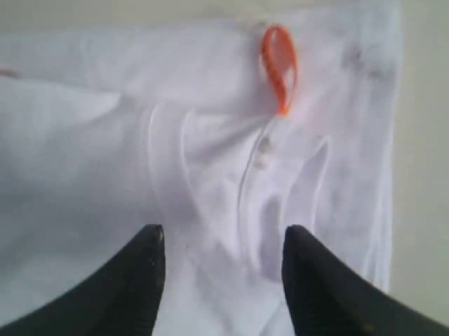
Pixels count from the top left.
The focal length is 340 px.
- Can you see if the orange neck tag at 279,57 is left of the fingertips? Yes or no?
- no
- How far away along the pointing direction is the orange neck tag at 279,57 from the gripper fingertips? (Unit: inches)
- Still 4.0 inches.
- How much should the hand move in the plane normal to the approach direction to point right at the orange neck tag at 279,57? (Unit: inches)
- It's 1.3 inches to the right and 2.2 inches up in the gripper's frame.
